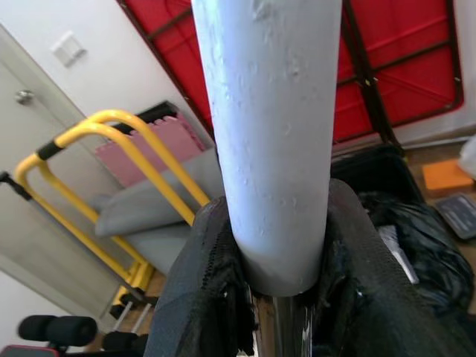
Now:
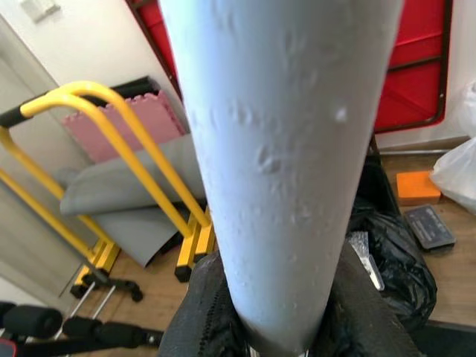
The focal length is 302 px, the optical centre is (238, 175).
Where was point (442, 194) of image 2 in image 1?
[474, 181]
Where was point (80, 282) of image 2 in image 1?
[118, 302]
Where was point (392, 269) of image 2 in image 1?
[423, 260]
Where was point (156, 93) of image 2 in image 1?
[175, 115]
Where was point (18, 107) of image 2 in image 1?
[52, 139]
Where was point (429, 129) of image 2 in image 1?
[451, 116]
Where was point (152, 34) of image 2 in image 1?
[167, 61]
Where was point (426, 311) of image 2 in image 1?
[465, 300]
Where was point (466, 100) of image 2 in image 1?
out of view
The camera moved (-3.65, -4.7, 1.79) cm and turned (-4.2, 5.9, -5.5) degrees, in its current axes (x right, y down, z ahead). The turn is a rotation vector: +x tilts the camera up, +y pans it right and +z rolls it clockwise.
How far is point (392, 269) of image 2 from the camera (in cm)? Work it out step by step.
Match in image 1: (423, 260)
Lens distortion: small
Corrected for the turn = (423, 260) rotated by (4.2, -5.9, 5.5) degrees = (373, 247)
Parallax in y = 247 - 269 = -22 px
Pixels from centre = 247 - 175 = 72 px
Depth = (focal length * move down - pixels from centre * move ahead) / parallax = (302 * (-4.7) - 72 * 1.79) / (-22) = (-1419.4 - 128.88) / (-22) = -1548.28 / (-22) = 70.4 cm
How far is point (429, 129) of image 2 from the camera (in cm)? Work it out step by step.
Match in image 1: (451, 116)
Lens distortion: small
Corrected for the turn = (451, 116) rotated by (4.2, -5.9, 5.5) degrees = (415, 116)
Parallax in x = 415 - 429 = -14 px
Pixels from centre = 415 - 238 = 177 px
Depth = (focal length * move right - pixels from centre * move ahead) / parallax = (302 * (-3.65) - 177 * 1.79) / (-14) = (-1102.3 - 316.83) / (-14) = -1419.13 / (-14) = 101.4 cm
